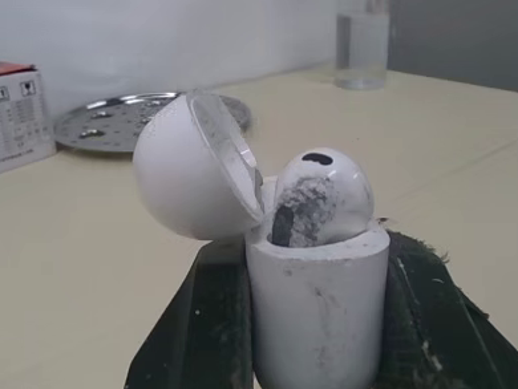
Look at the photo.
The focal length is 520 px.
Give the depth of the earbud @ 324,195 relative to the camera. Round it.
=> 3 in.
